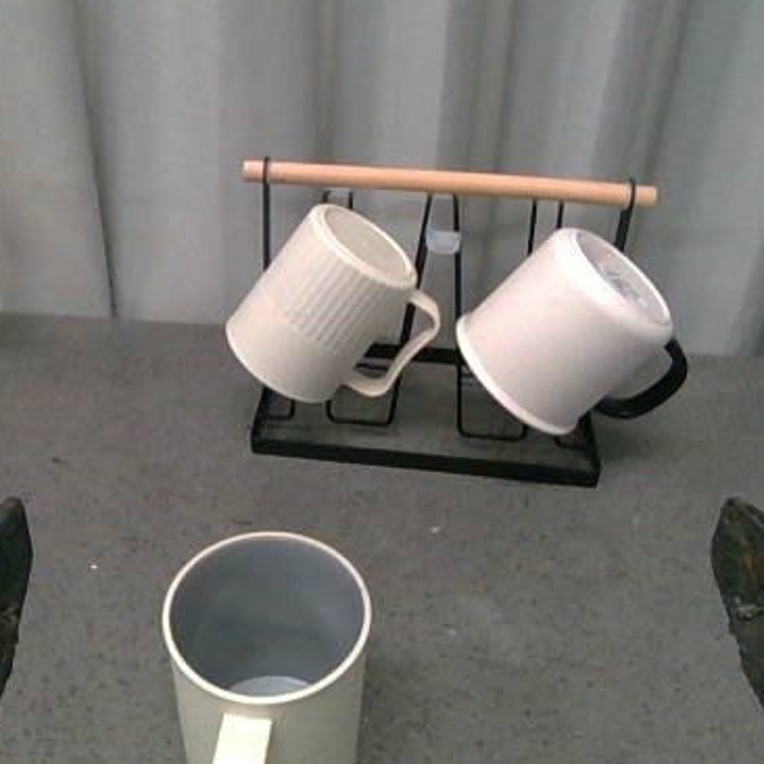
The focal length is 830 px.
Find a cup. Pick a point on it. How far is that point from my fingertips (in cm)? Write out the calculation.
Where the fingertips would meet: pixel (352, 520), depth ≈ 10.0 cm
Cup: pixel (266, 669), depth ≈ 40.2 cm
Ahead = object depth - fingertip depth = 40.2 - 10.0 = 30.2 cm
Right of the fingertips ≈ -1.8 cm
Down from the fingertips ≈ 14.0 cm
Straight-line distance = √(ahead² + right² + down²) = √(30.2² + (-1.8)² + 14.0²) = 33.3 cm
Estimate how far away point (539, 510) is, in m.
0.507
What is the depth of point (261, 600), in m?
0.376
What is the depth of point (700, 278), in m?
0.654
